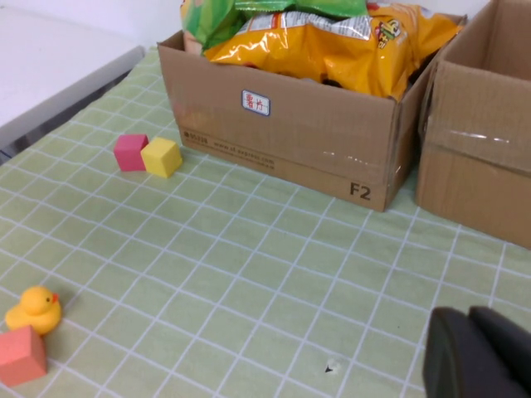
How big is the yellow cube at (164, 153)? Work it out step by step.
Real size ~ 5.2 cm
Opposite edges: (147, 171), (175, 143)
Size in the image = sqrt((175 - 147)**2 + (171 - 143)**2) = 40 px
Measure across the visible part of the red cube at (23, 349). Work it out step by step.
Real size ~ 4.8 cm
Opposite edges: (23, 327), (23, 382)
Size in the image = 382 - 327 = 55 px
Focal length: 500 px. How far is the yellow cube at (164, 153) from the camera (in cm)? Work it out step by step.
Distance = focal length * real size / size in the image = 500 * 5.2 / 40 = 65.0 cm
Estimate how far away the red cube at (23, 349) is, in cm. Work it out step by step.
Distance = focal length * real size / size in the image = 500 * 4.8 / 55 = 43.6 cm
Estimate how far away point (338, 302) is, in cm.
50.1
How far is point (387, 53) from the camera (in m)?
0.486
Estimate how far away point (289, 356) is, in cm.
46.4
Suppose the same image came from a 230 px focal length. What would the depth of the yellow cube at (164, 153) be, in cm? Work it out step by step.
Distance = focal length * real size / size in the image = 230 * 5.2 / 40 = 29.9 cm
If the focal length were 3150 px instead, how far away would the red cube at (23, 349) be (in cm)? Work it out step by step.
Distance = focal length * real size / size in the image = 3150 * 4.8 / 55 = 274.9 cm
